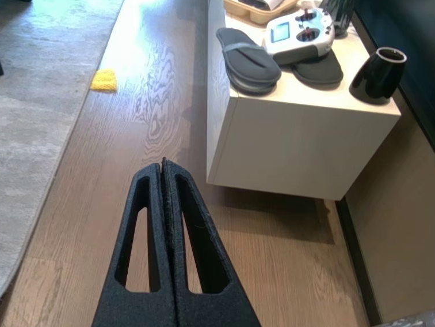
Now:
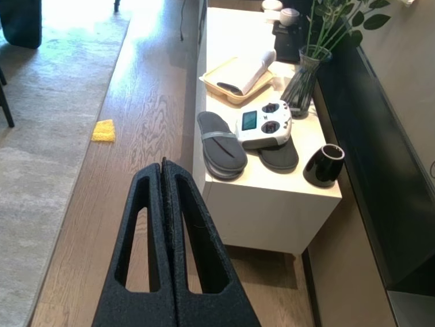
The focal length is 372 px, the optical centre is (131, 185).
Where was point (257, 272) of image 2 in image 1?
[286, 225]
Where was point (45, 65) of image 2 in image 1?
[40, 17]
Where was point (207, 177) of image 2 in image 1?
[232, 93]
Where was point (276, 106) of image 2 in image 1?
[313, 14]
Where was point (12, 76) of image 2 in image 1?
[3, 26]
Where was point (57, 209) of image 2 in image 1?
[50, 157]
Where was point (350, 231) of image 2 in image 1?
[408, 162]
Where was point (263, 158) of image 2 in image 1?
[299, 73]
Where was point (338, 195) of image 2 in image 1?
[396, 112]
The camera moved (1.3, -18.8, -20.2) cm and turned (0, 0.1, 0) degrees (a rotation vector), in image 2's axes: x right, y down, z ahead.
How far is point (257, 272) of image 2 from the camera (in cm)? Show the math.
Match in image 1: (286, 225)
Lens distortion: small
Corrected for the turn = (286, 225) rotated by (0, -0.1, 0) degrees = (285, 225)
Shift in y = 225 - 272 = -47 px
Pixels from centre = 225 - 185 = 40 px
Depth = (focal length × move down - pixels from centre × move ahead) / shift = (372 × (-18.8) - 40 × (-20.2)) / (-47) = (-6993.6 - (-808)) / (-47) = -6185.6 / (-47) = 131.6 cm
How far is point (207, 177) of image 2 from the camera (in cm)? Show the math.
Match in image 1: (232, 93)
Lens distortion: small
Corrected for the turn = (232, 93) rotated by (0, -0.1, 0) degrees = (231, 93)
Shift in y = 93 - 177 = -84 px
Pixels from centre = 93 - 185 = -92 px
Depth = (focal length × move down - pixels from centre × move ahead) / shift = (372 × (-18.8) - (-92) × (-20.2)) / (-84) = (-6993.6 - 1858.4) / (-84) = -8852 / (-84) = 105.4 cm
